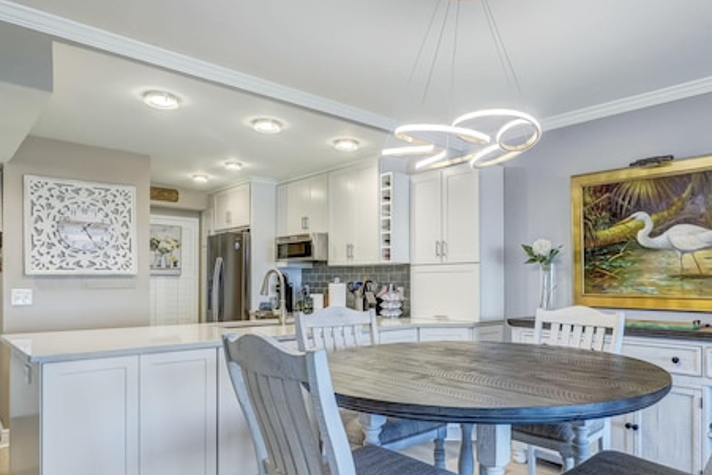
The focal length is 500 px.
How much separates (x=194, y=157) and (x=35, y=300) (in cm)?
160

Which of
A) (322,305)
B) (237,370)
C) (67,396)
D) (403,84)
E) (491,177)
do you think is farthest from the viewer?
(322,305)

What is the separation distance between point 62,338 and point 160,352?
688 millimetres

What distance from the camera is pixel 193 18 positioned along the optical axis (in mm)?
2381

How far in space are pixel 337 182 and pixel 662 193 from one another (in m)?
2.71

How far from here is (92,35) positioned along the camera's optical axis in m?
2.51

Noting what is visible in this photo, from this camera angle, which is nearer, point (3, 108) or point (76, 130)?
point (3, 108)

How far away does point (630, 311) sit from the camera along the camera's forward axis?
3059 millimetres

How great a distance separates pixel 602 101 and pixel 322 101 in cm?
181

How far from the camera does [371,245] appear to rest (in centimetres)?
427

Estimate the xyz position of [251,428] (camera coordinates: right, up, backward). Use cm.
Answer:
(-31, -58, -152)

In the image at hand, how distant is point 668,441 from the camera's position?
244cm

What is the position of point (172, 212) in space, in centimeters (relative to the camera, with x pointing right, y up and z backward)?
(-214, 28, -631)

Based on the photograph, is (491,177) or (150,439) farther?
(491,177)

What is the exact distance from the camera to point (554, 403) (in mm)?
1211

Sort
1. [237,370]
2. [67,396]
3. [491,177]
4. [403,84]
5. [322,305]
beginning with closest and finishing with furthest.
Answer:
[237,370] → [67,396] → [403,84] → [491,177] → [322,305]

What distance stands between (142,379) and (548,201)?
9.25ft

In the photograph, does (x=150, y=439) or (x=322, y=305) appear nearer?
(x=150, y=439)

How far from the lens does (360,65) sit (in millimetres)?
2800

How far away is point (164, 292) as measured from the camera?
247 inches

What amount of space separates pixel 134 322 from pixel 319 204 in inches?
73.6

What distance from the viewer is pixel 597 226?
10.6ft

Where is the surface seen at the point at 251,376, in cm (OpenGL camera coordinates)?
(-28, -38, -137)
